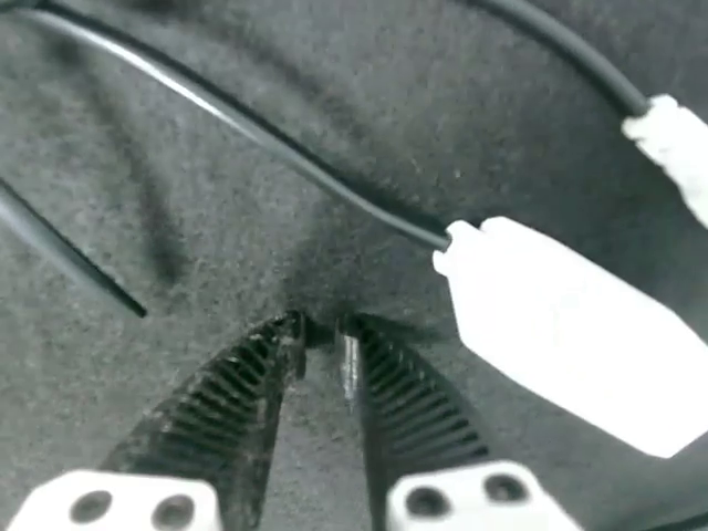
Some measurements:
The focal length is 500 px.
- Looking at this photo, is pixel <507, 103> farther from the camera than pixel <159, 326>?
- no
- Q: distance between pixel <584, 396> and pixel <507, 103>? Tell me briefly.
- Straight-line distance, pixel <584, 396> to pixel <507, 103>: 7.6 cm.
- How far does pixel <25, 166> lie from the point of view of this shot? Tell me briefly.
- The camera is separated from pixel <25, 166> by 10.4 cm.
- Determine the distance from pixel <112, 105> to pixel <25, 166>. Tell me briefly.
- As the crow flies, pixel <112, 105> to pixel <25, 166> is 2.5 cm.
